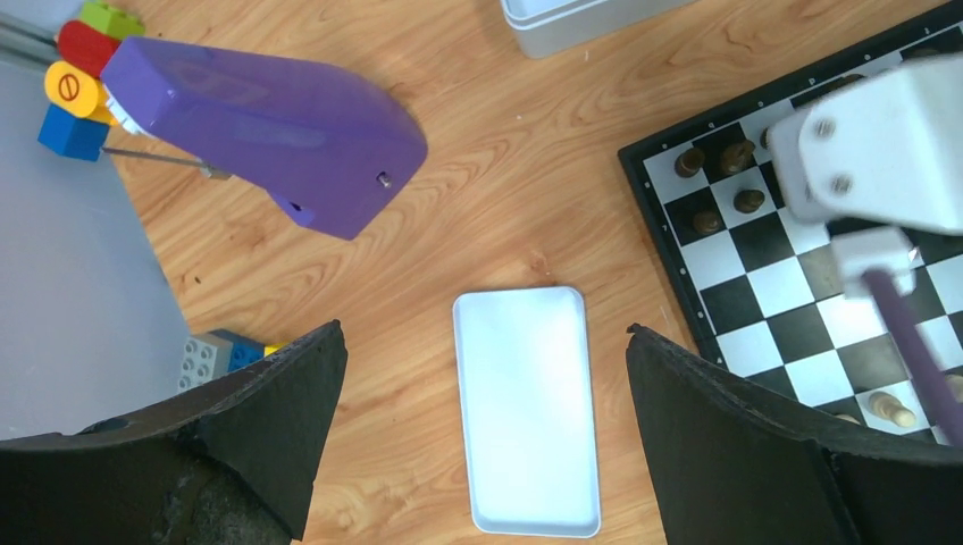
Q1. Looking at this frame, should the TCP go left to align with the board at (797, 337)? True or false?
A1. False

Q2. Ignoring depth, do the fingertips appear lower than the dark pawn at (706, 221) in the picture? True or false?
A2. True

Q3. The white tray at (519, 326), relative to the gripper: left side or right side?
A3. right

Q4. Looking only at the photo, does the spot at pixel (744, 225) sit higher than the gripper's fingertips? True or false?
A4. True

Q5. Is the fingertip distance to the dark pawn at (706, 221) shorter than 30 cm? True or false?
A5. True

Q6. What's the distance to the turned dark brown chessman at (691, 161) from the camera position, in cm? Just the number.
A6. 29.9

